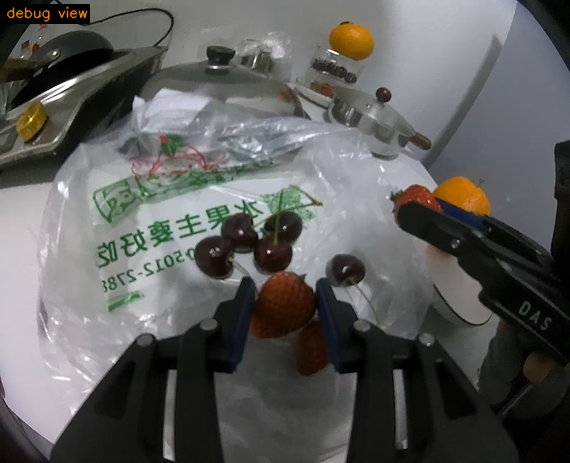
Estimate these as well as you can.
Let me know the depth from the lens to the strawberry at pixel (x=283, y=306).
About 10.6 centimetres.
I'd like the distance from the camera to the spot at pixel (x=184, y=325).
About 11.9 centimetres.
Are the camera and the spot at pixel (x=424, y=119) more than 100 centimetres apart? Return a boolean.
False
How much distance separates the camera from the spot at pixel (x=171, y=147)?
About 15.0 centimetres.
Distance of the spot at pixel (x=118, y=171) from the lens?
About 13.9 centimetres.
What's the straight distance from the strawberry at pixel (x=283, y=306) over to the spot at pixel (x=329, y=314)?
About 2.7 centimetres.
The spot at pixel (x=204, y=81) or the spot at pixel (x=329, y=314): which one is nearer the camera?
The spot at pixel (x=329, y=314).
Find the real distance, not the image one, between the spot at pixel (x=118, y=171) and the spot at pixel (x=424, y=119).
About 86.5 centimetres.
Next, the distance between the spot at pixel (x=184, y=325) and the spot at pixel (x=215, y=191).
About 11.9 centimetres.
